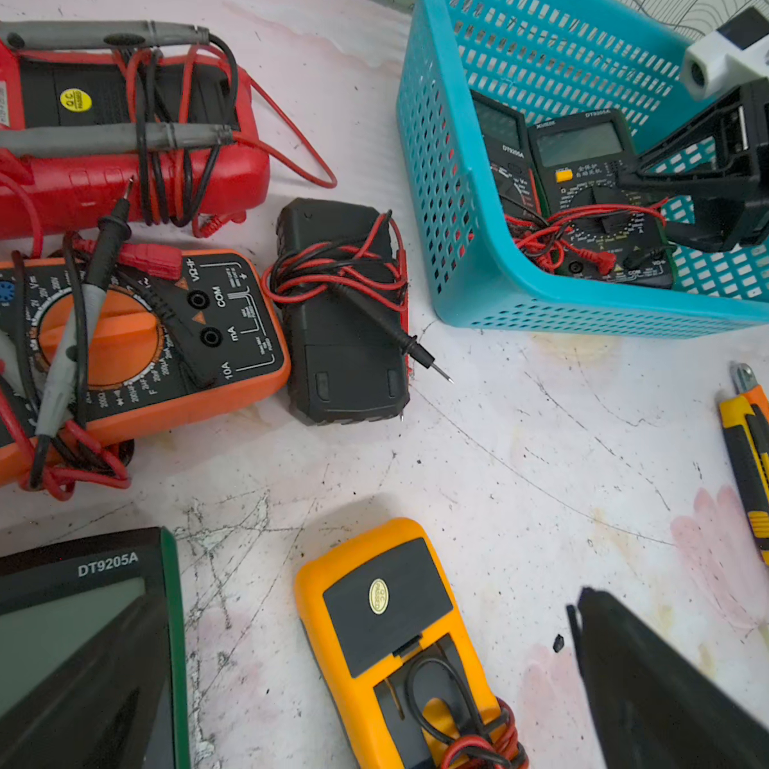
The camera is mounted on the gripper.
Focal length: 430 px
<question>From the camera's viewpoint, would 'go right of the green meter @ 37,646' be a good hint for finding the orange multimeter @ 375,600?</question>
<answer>yes</answer>
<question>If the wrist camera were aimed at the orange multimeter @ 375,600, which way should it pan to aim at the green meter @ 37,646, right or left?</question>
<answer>left</answer>
